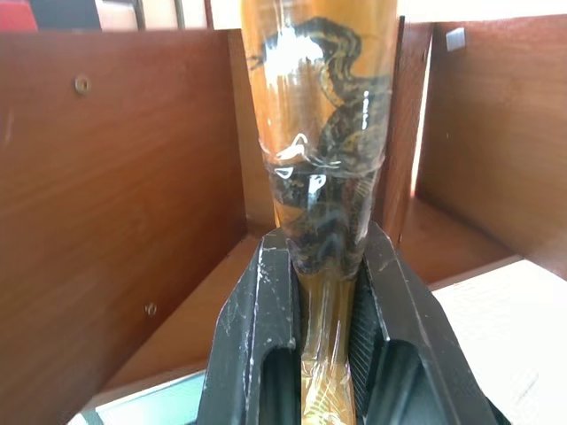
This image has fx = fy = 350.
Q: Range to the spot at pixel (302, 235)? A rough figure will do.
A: 6 cm
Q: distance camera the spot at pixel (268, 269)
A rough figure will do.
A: 7 cm
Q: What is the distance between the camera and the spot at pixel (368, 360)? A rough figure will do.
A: 7 cm
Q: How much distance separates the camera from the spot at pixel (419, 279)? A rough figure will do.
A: 7 cm
